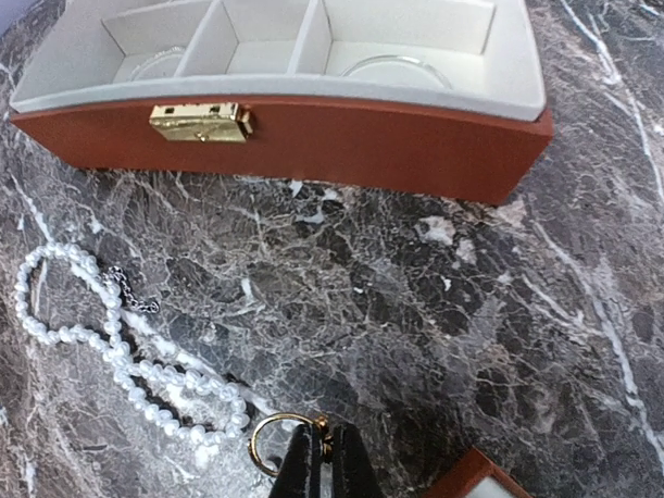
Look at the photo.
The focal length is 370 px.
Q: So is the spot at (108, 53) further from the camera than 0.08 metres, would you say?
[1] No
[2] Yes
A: [2] Yes
